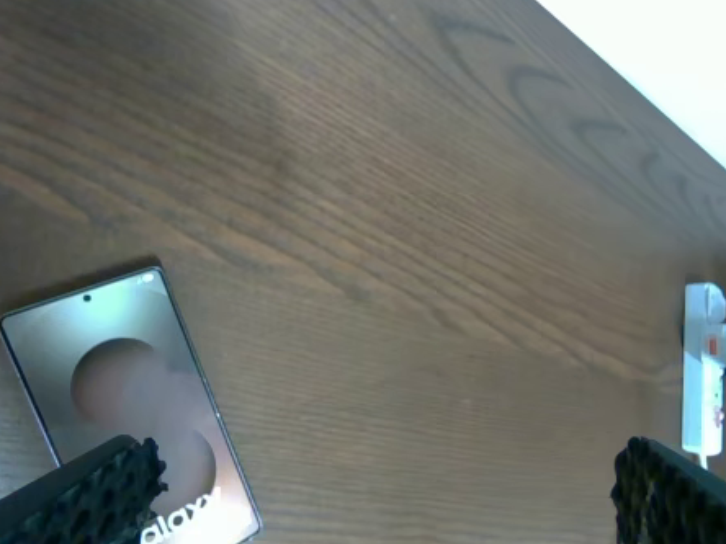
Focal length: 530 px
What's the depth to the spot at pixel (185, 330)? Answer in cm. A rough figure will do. ~30 centimetres.
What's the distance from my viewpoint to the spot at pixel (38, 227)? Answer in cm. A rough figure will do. ~27 centimetres.
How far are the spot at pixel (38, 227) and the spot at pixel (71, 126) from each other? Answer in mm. ~57 millimetres.
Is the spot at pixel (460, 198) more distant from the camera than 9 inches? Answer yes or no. Yes.
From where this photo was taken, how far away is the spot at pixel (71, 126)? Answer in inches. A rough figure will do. ~11 inches.
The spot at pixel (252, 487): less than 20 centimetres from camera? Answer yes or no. No.
